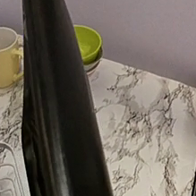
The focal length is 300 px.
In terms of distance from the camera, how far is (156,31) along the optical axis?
65.1 centimetres

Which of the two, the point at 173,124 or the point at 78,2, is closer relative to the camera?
the point at 173,124

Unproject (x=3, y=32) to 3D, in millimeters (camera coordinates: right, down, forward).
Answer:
(-189, -131, 574)

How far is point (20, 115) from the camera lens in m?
0.552

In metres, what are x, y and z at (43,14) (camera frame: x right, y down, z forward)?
(-0.016, -0.024, 0.084)

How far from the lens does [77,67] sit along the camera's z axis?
0.082m

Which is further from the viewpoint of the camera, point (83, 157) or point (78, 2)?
point (78, 2)

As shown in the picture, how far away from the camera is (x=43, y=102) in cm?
7.2

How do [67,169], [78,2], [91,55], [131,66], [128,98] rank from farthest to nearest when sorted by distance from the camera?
[131,66] → [78,2] → [128,98] → [91,55] → [67,169]

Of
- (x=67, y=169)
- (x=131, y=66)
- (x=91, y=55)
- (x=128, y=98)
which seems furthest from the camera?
(x=131, y=66)

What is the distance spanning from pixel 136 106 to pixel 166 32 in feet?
0.599

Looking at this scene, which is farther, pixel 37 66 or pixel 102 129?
pixel 102 129

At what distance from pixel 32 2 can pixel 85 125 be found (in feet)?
0.137

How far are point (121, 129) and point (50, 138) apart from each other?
0.489 meters

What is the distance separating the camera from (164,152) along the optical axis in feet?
1.723

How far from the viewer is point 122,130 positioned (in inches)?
21.69

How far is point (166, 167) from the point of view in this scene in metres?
0.502

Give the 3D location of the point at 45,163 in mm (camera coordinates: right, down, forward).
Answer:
(-12, 15, 68)

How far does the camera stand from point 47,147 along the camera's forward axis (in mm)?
68

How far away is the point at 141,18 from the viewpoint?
642 mm

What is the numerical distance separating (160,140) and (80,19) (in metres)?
0.342

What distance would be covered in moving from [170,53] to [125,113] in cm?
19.8

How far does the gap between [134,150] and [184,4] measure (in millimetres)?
315
